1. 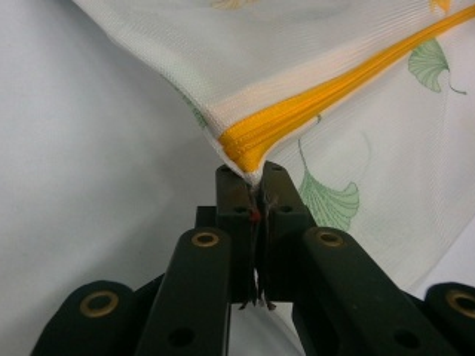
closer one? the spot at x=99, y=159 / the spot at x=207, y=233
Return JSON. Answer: {"value": "spot at x=207, y=233"}
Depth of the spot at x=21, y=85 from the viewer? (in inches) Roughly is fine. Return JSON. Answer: {"value_in": 5}
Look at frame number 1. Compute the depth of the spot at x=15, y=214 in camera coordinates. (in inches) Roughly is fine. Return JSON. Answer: {"value_in": 5}
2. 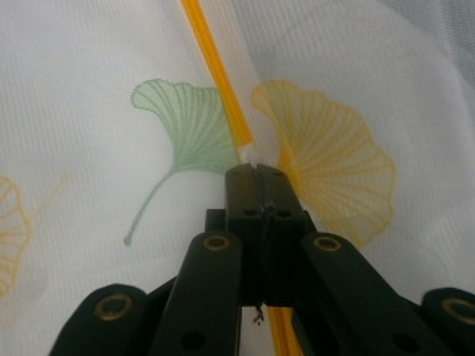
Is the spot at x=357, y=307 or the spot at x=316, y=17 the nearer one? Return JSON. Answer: {"value": "spot at x=357, y=307"}
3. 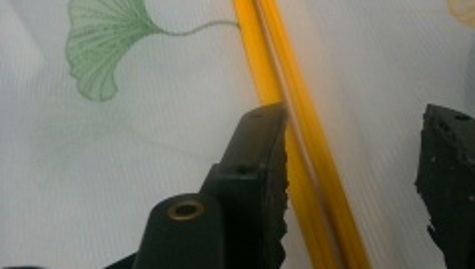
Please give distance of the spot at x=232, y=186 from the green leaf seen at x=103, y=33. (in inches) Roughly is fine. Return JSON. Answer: {"value_in": 4}
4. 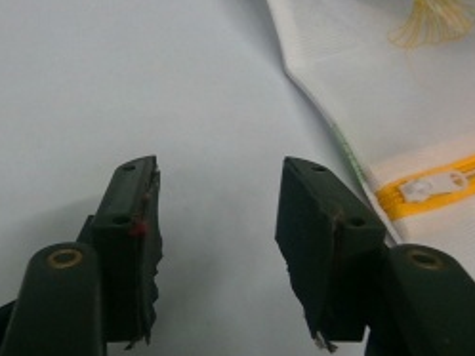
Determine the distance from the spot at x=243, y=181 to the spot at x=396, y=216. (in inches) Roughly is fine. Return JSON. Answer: {"value_in": 2}
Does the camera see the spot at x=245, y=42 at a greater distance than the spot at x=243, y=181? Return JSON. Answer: {"value": true}
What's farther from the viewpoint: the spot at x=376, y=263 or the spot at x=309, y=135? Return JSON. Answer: {"value": "spot at x=309, y=135"}
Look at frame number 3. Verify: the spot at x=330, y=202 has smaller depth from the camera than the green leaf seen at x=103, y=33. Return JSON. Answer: {"value": true}
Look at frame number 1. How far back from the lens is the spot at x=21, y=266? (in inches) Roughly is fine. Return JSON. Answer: {"value_in": 4}
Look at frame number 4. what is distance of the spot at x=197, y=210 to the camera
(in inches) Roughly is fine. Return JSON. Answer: {"value_in": 6}
